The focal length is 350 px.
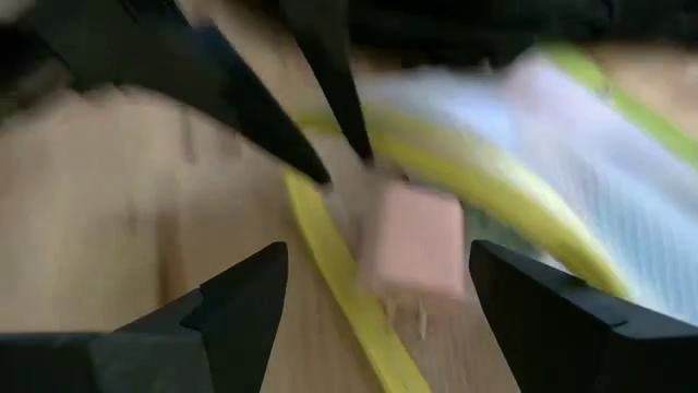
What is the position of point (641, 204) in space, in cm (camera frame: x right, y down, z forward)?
(16.9, 0.4, 20.1)

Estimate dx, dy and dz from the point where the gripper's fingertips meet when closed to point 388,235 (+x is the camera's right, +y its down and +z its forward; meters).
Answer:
(0.004, -0.004, 0.026)

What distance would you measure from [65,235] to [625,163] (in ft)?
0.999

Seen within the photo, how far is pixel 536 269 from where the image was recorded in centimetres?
8.1

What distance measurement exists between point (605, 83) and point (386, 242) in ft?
0.807

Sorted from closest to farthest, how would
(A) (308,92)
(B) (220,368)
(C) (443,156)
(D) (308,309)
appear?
1. (B) (220,368)
2. (C) (443,156)
3. (D) (308,309)
4. (A) (308,92)

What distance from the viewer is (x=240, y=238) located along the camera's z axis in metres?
0.160

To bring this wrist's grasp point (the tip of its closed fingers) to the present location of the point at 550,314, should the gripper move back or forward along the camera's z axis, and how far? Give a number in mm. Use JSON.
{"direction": "back", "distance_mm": 38}

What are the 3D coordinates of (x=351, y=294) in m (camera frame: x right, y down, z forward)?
(0.001, 0.042, 0.154)

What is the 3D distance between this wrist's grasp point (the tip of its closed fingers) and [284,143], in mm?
48

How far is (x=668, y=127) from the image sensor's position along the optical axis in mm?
250

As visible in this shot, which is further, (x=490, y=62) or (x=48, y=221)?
(x=490, y=62)

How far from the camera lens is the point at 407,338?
0.487 ft

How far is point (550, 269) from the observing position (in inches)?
3.22

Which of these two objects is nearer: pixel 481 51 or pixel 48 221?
pixel 48 221

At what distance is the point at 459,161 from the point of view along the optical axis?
115 mm

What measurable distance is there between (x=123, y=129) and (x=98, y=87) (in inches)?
4.15

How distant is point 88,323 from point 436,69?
0.230 meters

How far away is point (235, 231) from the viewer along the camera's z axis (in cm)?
16.2

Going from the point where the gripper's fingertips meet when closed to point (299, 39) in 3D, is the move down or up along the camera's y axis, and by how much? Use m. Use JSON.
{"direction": "up", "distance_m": 0.062}

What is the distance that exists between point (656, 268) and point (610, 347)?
0.172m

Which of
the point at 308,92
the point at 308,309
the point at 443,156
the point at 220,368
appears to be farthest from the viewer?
the point at 308,92

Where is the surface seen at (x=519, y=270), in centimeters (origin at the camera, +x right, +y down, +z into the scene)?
(3.9, 1.7, 8.1)

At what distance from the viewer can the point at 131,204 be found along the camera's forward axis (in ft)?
0.528

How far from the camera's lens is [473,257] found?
10.4cm

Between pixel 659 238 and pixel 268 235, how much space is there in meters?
0.209

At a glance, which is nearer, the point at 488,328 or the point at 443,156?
the point at 443,156
